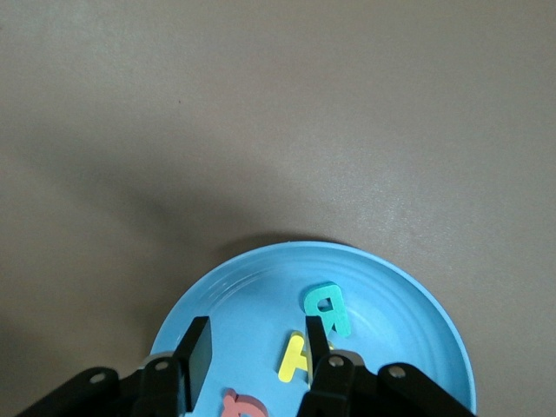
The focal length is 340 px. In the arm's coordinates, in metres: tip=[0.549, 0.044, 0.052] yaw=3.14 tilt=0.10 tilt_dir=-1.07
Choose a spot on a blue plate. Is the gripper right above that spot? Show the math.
Blue plate: pixel (252, 295)
Going straight down, the gripper lands at: (265, 301)
Offset right in the picture ≈ -0.008 m
Offset up in the picture ≈ 0.003 m
Picture right, in the arm's axes = (cos(yaw), sin(yaw)) = (cos(3.14), sin(3.14)) = (-1.000, 0.002)
Picture up, in the arm's axes = (-sin(yaw), cos(yaw)) = (-0.002, -1.000)
Move = offset right × picture right + offset up × picture up = -0.008 × (-1.000, 0.002) + 0.003 × (-0.002, -1.000) = (0.008, -0.003) m
New position = tip + move = (0.549, 0.044) + (0.008, -0.003) = (0.557, 0.041) m
Distance to move = √(0.008² + (-0.003)²) = 0.009 m
Lined up (within 0.02 m)? 0.009 < 0.02, so yes
